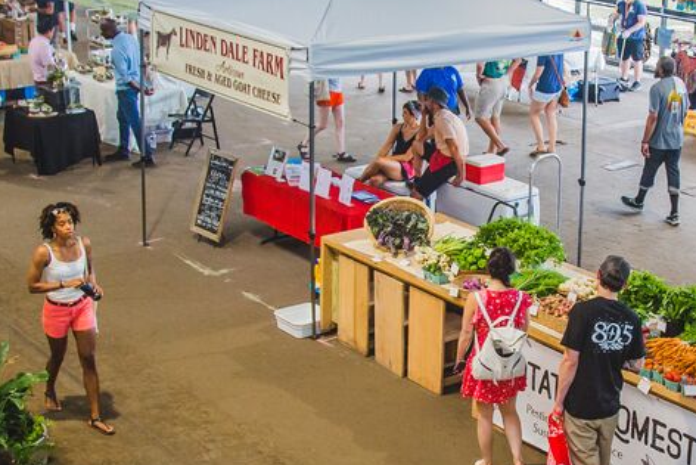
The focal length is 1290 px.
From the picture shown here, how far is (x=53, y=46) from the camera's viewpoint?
17853mm

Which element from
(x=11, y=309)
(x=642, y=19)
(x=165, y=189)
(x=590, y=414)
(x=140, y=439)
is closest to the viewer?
(x=590, y=414)

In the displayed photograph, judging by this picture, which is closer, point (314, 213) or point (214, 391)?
point (214, 391)

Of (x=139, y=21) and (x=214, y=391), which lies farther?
(x=139, y=21)

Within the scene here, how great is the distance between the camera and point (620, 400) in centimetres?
706

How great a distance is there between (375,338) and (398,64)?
1992 millimetres

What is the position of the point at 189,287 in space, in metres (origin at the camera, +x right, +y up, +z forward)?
(-1.30, -0.45, 10.90)

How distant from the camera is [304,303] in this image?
34.5 feet

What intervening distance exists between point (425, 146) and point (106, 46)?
7418mm

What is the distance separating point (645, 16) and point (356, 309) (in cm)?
1128

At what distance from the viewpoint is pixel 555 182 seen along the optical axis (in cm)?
1404

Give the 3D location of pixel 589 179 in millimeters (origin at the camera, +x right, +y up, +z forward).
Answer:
(2675, 589, 14177)

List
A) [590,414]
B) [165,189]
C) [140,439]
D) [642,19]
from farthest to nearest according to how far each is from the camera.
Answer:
[642,19] → [165,189] → [140,439] → [590,414]

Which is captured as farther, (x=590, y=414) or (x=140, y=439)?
(x=140, y=439)

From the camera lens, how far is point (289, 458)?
26.2 ft

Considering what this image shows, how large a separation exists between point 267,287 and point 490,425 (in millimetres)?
3787

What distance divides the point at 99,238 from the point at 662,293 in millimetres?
6144

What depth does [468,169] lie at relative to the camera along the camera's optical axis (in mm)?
11505

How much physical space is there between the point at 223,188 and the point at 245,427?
12.7 feet

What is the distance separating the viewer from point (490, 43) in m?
9.66

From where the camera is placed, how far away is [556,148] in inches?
606

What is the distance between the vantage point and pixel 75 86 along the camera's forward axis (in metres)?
15.0

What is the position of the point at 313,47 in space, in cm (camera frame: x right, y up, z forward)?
(-24, 128, 899)
